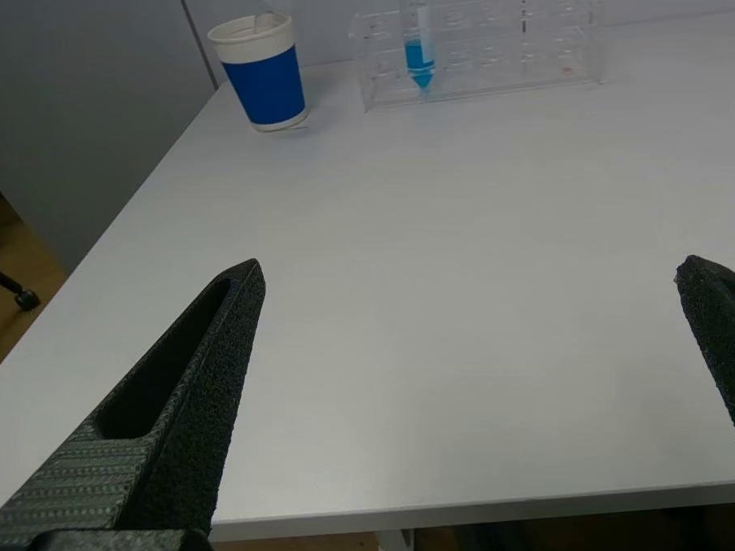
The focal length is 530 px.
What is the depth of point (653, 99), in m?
0.460
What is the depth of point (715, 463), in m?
0.217
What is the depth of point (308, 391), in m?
0.274
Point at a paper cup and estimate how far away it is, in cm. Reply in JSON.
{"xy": [261, 68], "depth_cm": 47.1}
